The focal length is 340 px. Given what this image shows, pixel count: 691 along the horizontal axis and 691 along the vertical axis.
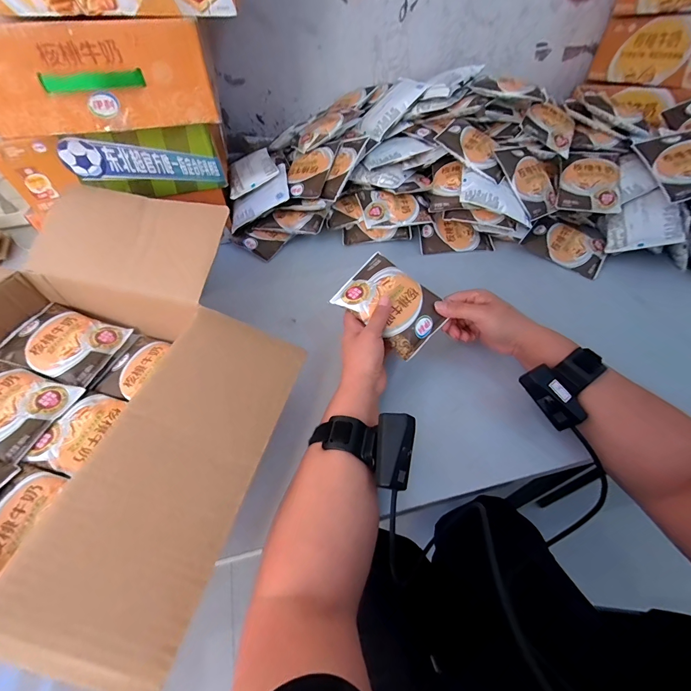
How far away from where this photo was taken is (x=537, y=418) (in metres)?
0.41

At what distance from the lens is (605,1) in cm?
72.2

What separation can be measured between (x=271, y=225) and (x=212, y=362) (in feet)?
1.18

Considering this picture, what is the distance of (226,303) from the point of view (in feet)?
1.77

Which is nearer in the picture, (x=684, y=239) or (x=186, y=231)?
(x=186, y=231)

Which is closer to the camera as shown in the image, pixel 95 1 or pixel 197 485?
pixel 197 485

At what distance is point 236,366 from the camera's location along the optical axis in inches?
14.25

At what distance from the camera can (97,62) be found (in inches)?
15.44

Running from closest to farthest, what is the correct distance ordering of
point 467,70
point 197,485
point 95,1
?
point 197,485 → point 95,1 → point 467,70

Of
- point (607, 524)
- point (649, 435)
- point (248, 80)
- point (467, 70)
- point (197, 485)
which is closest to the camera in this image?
point (197, 485)

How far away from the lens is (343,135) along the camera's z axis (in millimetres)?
669

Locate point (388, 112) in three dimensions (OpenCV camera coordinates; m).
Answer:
(0.077, -0.418, 0.603)

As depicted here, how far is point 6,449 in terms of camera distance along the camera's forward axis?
361mm

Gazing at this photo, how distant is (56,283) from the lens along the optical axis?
17.55 inches

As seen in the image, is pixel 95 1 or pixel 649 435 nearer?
pixel 649 435

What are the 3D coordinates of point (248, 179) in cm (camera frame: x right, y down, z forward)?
(-17.4, -29.8, 60.2)

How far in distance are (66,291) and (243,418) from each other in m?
0.34

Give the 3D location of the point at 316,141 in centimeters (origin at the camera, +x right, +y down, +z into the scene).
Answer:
(-5.0, -35.9, 59.2)

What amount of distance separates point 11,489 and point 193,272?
0.29 m

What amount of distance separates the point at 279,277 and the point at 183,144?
24.1cm

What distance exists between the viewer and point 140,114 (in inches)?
17.29

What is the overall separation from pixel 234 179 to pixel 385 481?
0.57 meters

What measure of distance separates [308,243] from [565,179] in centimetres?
46.0
